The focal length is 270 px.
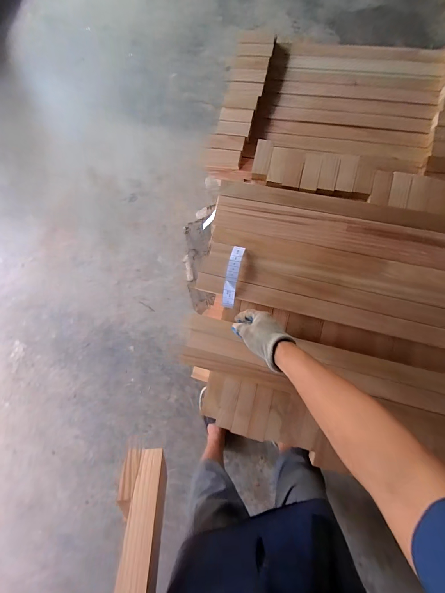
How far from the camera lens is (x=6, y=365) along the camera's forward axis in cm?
129.1

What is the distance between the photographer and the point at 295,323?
69.0 cm

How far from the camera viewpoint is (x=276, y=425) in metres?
0.670

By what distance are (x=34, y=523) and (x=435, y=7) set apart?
2.816m

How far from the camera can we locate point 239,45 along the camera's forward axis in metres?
0.812

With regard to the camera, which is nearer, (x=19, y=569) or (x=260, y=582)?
(x=260, y=582)

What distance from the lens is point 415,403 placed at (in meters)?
0.609

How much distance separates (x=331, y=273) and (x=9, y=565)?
1.870m

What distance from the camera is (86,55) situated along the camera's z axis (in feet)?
4.592

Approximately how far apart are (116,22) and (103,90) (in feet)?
1.025

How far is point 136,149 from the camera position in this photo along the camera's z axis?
50.32 inches

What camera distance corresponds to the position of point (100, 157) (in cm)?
133.5

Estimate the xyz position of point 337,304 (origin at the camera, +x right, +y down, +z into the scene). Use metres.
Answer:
(0.287, 0.019, 0.666)

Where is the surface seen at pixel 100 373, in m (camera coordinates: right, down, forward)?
(-0.564, 0.357, 1.233)

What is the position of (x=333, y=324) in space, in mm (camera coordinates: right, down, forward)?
(277, 71, 666)

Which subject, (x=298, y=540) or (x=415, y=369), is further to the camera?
(x=415, y=369)

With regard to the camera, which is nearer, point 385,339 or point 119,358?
point 385,339

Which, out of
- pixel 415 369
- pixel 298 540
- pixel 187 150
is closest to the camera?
pixel 298 540

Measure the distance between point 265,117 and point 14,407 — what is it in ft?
5.327

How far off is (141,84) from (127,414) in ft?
5.165

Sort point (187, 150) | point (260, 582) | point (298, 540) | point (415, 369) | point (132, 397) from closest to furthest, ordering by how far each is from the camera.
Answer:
point (260, 582)
point (298, 540)
point (415, 369)
point (132, 397)
point (187, 150)

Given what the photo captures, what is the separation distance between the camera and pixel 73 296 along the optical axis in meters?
1.274

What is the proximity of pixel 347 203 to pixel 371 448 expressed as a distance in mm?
567
